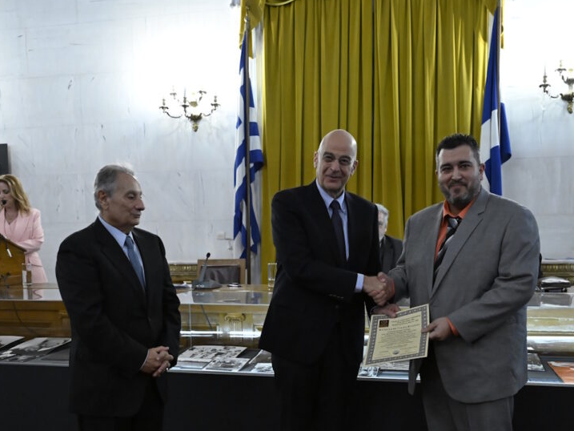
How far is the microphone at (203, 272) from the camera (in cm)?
409.0
